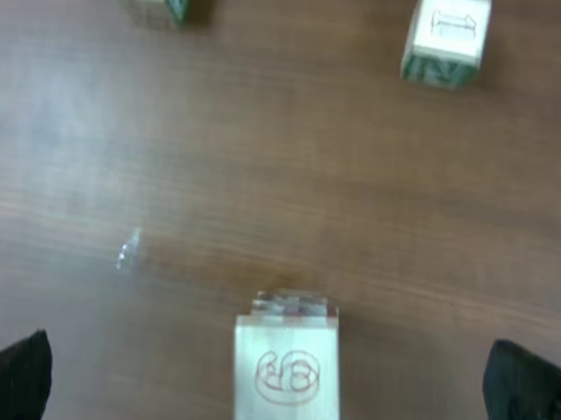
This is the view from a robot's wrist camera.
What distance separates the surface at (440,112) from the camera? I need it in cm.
22.4 centimetres

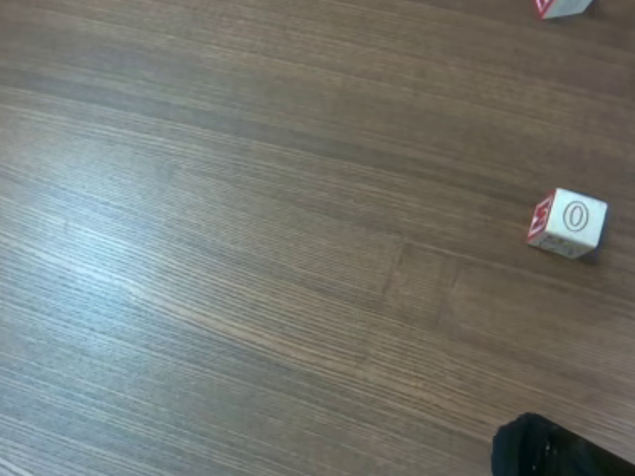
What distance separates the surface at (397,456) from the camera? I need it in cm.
33.3 centimetres

